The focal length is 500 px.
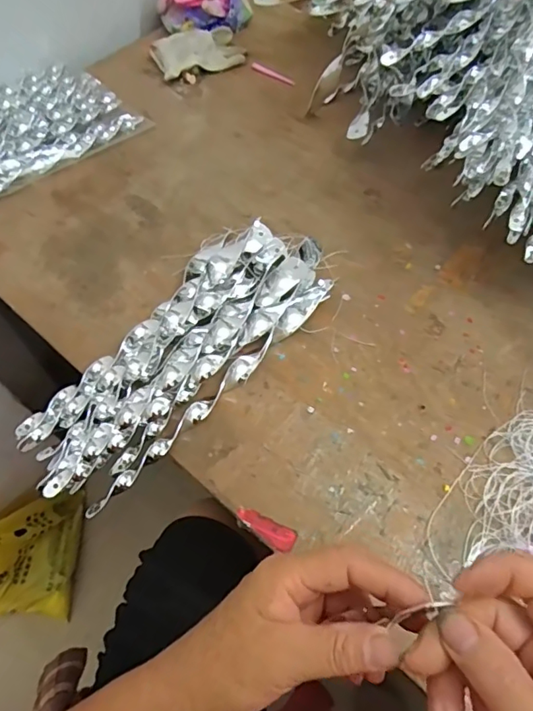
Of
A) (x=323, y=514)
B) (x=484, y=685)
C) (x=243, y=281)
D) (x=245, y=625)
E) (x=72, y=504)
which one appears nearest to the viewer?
(x=484, y=685)

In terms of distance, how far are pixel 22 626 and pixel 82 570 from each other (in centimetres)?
16.0

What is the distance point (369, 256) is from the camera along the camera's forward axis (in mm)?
532

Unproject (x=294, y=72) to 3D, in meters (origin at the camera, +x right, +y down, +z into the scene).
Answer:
(0.042, -0.424, 0.755)

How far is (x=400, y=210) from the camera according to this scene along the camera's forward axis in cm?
56.6

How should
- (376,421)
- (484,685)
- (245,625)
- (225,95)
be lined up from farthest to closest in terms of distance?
(225,95) > (376,421) > (245,625) > (484,685)

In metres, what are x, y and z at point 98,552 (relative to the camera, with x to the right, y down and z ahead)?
(-0.358, 0.420, 1.074)

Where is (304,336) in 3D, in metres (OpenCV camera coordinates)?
(0.036, -0.018, 0.479)

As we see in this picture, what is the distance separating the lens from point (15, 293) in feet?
1.667

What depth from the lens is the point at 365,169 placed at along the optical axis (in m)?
0.605

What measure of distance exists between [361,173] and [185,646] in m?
0.527

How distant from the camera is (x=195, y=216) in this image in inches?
22.47

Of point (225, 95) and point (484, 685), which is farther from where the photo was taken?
point (225, 95)

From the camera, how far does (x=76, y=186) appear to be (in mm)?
607

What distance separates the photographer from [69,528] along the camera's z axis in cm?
105.1

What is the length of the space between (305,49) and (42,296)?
559mm

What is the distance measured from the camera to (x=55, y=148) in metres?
0.617

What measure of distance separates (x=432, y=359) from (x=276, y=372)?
0.145 meters

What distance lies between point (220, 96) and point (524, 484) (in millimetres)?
619

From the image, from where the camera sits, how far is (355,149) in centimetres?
62.3

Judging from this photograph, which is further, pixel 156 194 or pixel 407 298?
pixel 156 194

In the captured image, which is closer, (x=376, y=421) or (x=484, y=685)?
(x=484, y=685)

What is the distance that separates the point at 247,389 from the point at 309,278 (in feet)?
0.422
